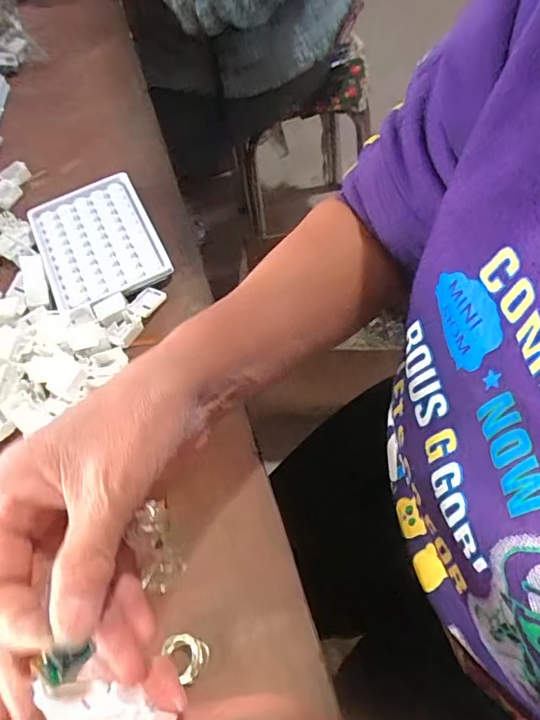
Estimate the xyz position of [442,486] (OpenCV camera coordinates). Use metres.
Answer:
(0.084, 0.061, 0.253)

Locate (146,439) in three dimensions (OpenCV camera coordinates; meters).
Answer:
(-0.047, 0.030, 0.197)

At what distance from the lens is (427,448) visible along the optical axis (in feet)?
0.88

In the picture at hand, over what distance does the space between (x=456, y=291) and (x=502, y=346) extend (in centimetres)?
3.4

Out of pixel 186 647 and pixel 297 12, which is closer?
pixel 186 647

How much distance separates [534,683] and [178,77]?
823 millimetres

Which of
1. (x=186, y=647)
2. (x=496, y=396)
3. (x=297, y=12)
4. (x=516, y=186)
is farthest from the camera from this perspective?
(x=297, y=12)

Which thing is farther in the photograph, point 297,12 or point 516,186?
point 297,12

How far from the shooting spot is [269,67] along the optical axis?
897 mm

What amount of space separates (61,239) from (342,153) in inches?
46.58

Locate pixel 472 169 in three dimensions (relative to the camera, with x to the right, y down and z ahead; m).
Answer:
(0.090, -0.084, 0.230)

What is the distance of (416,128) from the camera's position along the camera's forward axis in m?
0.28

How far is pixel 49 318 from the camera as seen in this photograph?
0.40 meters

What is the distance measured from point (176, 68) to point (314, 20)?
281 millimetres

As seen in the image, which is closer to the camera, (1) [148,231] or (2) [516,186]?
(2) [516,186]

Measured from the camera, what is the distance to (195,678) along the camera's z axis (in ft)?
0.89

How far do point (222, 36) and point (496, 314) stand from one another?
74.0cm

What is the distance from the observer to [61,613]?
0.572ft

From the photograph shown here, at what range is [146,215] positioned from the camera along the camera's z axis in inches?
17.95

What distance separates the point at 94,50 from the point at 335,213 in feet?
1.50

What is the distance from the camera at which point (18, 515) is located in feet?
0.63

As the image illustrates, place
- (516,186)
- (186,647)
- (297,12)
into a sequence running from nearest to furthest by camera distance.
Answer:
1. (516,186)
2. (186,647)
3. (297,12)

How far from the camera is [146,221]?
449mm
